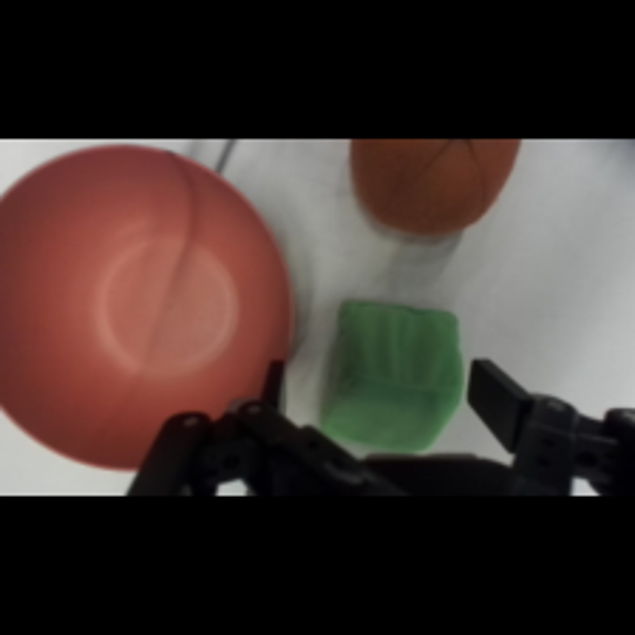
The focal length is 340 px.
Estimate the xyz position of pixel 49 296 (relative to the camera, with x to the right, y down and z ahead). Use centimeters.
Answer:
(-16.8, -1.6, 21.4)

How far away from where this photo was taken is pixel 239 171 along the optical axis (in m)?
0.233

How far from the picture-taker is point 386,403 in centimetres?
20.2

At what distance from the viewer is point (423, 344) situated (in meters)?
0.215

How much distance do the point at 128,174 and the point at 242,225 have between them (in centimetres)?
6.7

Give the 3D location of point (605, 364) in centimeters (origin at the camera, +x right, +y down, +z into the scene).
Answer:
(21.0, 3.1, 25.1)

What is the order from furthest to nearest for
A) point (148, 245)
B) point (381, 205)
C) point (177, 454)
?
1. point (148, 245)
2. point (381, 205)
3. point (177, 454)

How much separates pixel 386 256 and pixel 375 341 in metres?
0.066

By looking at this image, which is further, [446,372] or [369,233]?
[369,233]

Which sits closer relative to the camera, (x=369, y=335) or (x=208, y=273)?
(x=369, y=335)

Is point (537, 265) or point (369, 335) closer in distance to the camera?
point (369, 335)

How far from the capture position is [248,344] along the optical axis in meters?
0.229

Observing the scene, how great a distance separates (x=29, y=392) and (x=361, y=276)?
0.709 ft

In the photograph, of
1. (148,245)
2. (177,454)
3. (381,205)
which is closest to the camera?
(177,454)

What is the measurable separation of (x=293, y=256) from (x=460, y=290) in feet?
0.397

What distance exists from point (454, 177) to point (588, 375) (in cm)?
18.9

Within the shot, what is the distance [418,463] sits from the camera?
0.084 metres

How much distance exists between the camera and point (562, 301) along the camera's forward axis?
9.70 inches

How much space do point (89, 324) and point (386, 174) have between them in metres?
0.214

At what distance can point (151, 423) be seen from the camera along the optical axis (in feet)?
0.710

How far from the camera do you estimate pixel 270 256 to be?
0.636ft

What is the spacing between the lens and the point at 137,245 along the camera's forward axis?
23.2 centimetres

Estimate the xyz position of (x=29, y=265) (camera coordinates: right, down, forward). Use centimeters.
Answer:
(-17.0, -3.3, 20.1)
